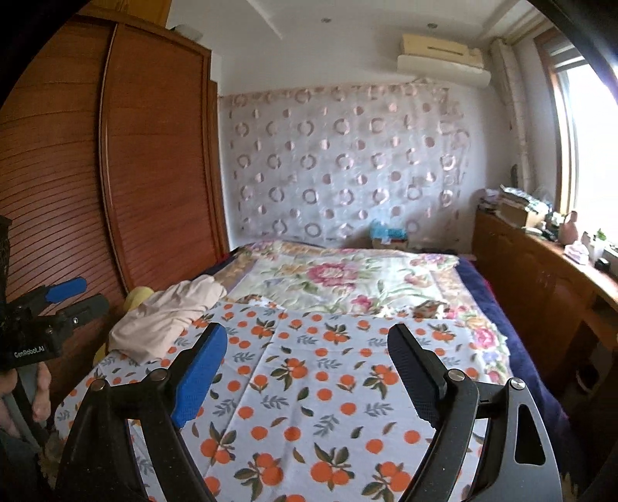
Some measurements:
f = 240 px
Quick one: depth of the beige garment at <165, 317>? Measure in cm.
Seen from the camera, the beige garment at <165, 317> lies at a depth of 38.5cm.

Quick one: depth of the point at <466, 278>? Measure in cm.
Seen from the camera, the point at <466, 278> lies at a depth of 105.8cm.

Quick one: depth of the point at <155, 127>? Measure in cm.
Seen from the camera, the point at <155, 127> lies at a depth of 76.2cm.

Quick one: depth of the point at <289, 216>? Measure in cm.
Seen from the camera, the point at <289, 216> lies at a depth of 213.6cm.

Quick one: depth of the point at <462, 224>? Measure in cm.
Seen from the camera, the point at <462, 224> lies at a depth of 180.3cm.

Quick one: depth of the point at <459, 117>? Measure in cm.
Seen from the camera, the point at <459, 117> lies at a depth of 145.0cm.

